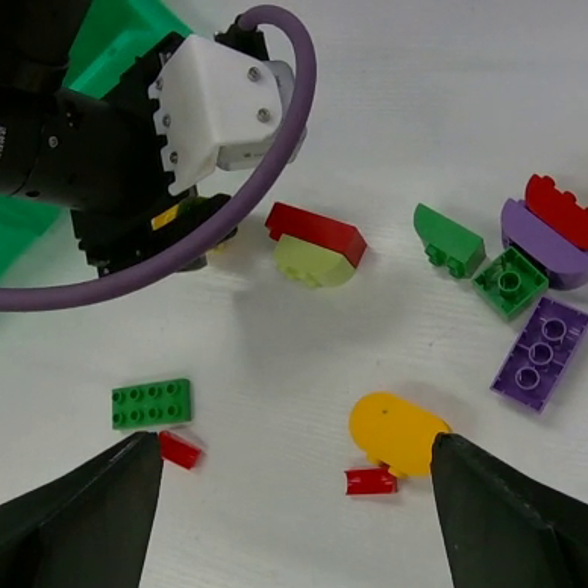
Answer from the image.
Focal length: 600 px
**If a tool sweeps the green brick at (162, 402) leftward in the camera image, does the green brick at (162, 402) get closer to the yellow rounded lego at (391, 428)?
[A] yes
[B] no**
B

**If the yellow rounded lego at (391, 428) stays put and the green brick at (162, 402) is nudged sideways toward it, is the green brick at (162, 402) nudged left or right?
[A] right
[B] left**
A

